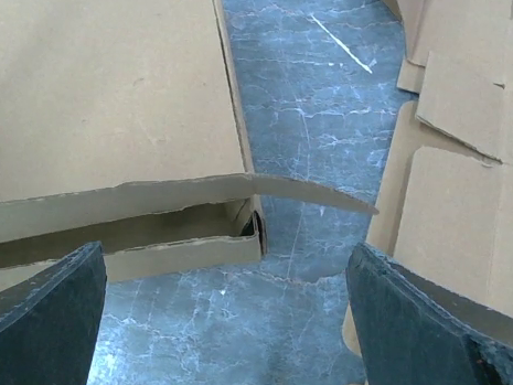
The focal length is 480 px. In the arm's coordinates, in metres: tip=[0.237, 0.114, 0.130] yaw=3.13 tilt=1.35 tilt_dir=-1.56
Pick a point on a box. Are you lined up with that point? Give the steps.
Box: pixel (13, 119)
Where the gripper would land if lowered straight down: (247, 329)
Error right in the image ≈ -0.121 m
Error up in the image ≈ 0.099 m
Image right, in the arm's axes = (cos(yaw), sin(yaw)) = (cos(3.13), sin(3.13)) = (-1.000, 0.012)
Image up, in the arm's axes = (-sin(yaw), cos(yaw)) = (-0.012, -1.000)
Move = error right × image right + error up × image up = -0.121 × (-1.000, 0.012) + 0.099 × (-0.012, -1.000) = (0.120, -0.100) m
New position = tip + move = (0.237, 0.114) + (0.120, -0.100) = (0.357, 0.014) m
Distance to move = √(0.120² + (-0.100)²) = 0.156 m
Lined up (within 0.02 m)? 0.156 ≥ 0.02, so no
